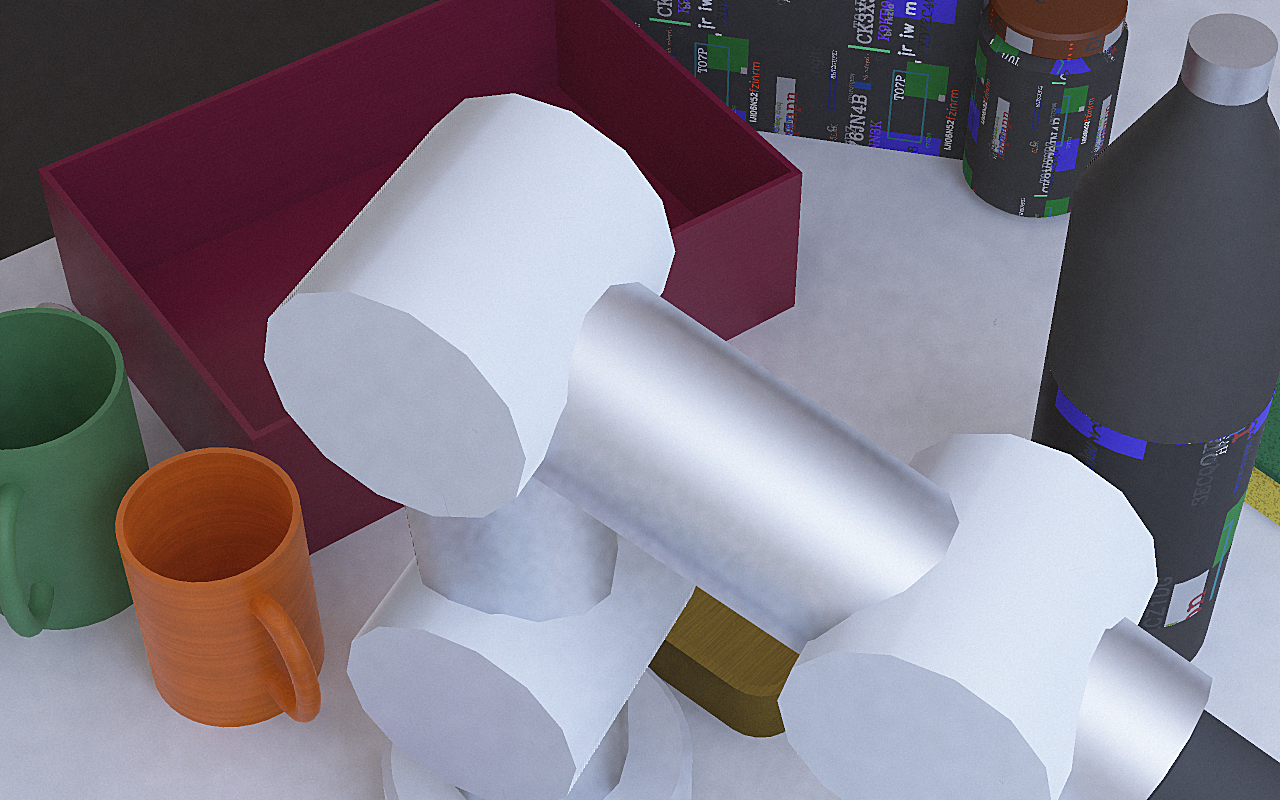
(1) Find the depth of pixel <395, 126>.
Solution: ~1.21 m
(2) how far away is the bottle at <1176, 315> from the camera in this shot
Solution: ~0.84 m
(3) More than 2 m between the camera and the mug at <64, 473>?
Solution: No
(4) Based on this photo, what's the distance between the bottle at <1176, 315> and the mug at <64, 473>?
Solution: ~0.44 m
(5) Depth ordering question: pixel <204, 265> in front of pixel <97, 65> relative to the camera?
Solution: Yes
